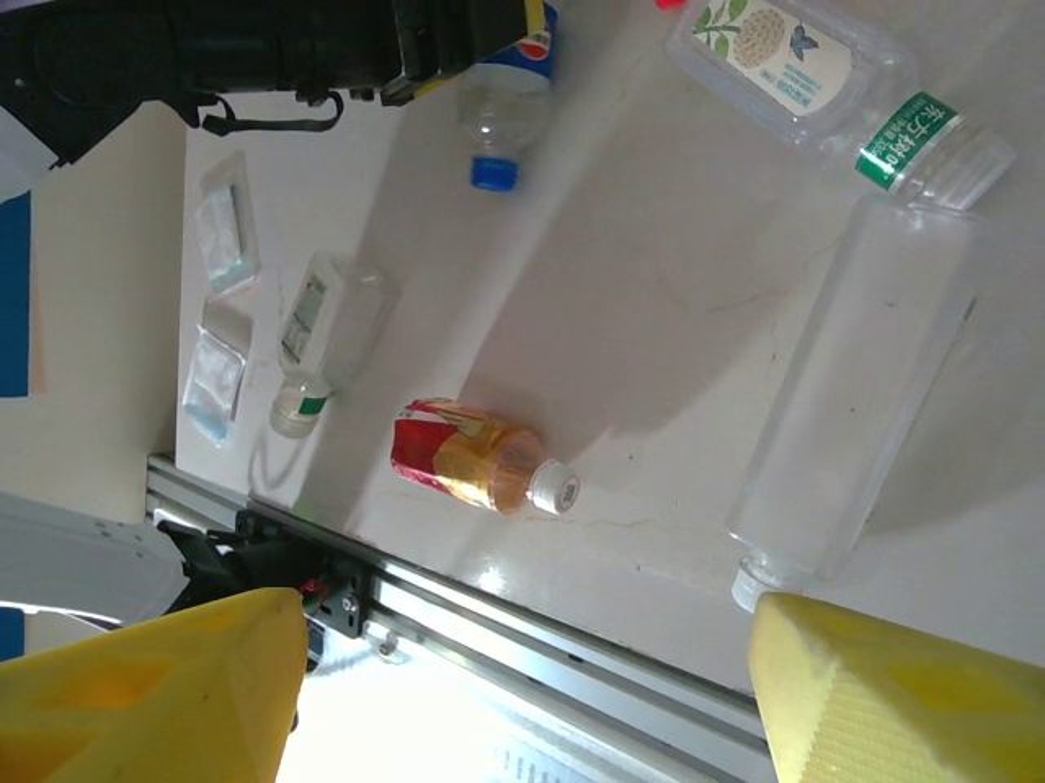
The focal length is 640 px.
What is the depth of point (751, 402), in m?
0.359
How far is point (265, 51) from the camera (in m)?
0.314
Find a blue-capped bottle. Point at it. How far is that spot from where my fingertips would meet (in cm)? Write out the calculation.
Where the fingertips would meet: at (528, 620), depth ≈ 9.4 cm
Blue-capped bottle: at (506, 93), depth ≈ 40.8 cm
Forward = object depth − fingertip depth = 40.8 − 9.4 = 31.4 cm
Right of the fingertips ≈ -0.9 cm
Down from the fingertips ≈ -22.4 cm
Straight-line distance = √(forward² + right² + down²) = √(31.4² + (-0.9)² + (-22.4)²) = 38.6 cm
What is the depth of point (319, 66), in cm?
33.1
